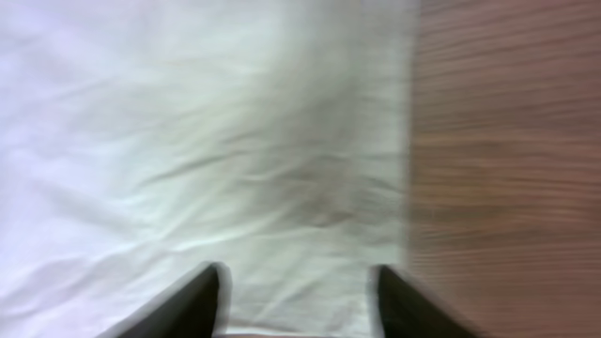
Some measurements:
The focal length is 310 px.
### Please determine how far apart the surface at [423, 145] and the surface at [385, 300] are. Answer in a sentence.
The segment joining the surface at [423, 145] and the surface at [385, 300] has a length of 15.3 cm.

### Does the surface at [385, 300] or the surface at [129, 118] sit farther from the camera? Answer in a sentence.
As for the surface at [385, 300] and the surface at [129, 118], the farther away is the surface at [129, 118].

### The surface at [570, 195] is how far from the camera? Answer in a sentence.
The distance between the lens and the surface at [570, 195] is 20.4 cm.

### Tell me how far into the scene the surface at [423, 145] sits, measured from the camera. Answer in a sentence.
As far as I can tell, the surface at [423, 145] is 20.9 cm from the camera.

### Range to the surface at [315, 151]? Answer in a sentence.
As far as I can tell, the surface at [315, 151] is 22.1 cm from the camera.

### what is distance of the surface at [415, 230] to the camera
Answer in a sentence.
The scene depth at the surface at [415, 230] is 22.9 cm.

